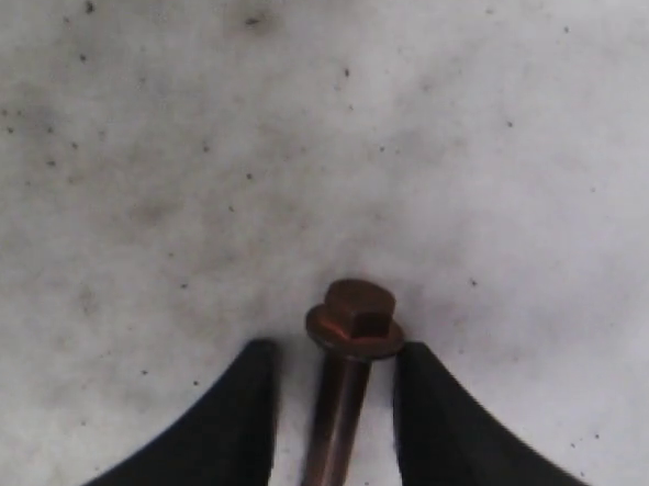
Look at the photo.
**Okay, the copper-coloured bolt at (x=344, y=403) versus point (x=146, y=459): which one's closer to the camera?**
Point (x=146, y=459)

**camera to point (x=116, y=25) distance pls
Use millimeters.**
96 millimeters

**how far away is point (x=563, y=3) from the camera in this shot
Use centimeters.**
10.6 centimeters

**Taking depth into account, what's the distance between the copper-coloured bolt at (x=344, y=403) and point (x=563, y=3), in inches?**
3.6 inches

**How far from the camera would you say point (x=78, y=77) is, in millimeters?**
98 millimeters

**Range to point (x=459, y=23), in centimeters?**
10.4 centimeters

